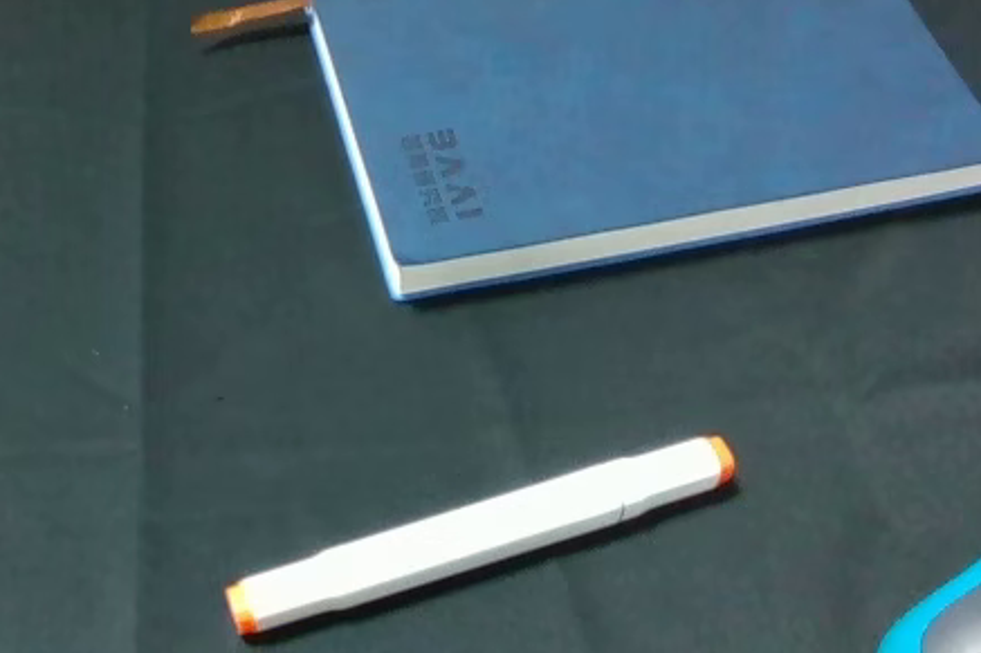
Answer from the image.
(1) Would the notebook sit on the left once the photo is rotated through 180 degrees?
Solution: yes
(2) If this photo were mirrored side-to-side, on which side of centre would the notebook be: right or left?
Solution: left
